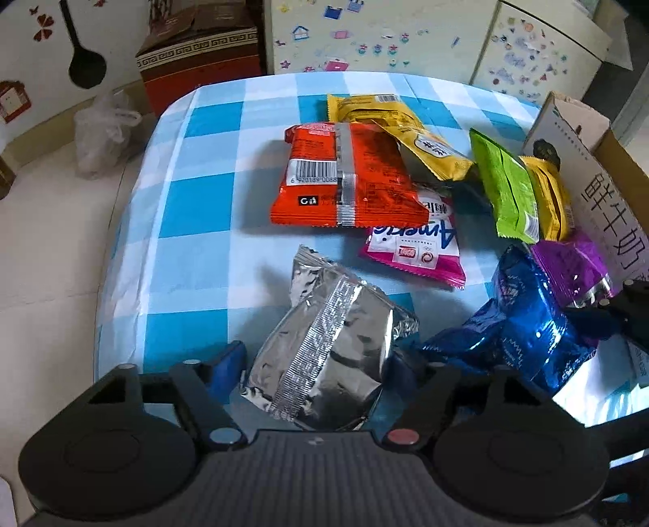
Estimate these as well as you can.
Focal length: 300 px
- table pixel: (195, 227)
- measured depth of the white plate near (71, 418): Not in the image
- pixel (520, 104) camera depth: 0.316 m
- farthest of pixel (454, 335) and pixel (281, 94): Pixel (281, 94)
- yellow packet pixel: (398, 130)
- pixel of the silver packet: (329, 357)
